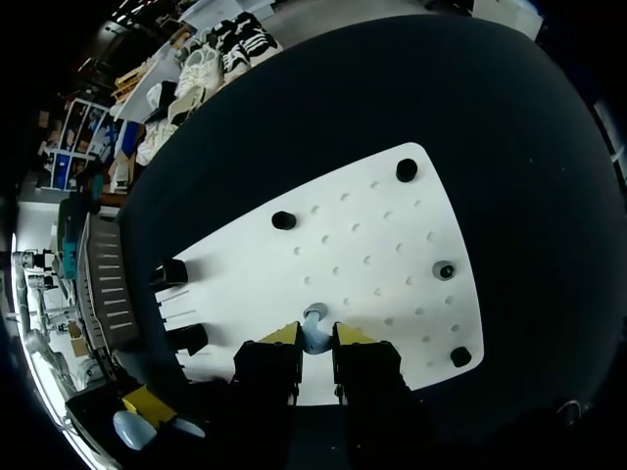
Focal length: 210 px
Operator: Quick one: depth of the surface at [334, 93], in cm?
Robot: 13.2 cm
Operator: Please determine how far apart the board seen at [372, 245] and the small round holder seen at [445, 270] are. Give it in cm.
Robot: 4.5 cm
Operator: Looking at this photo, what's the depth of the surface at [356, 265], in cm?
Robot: 12.0 cm
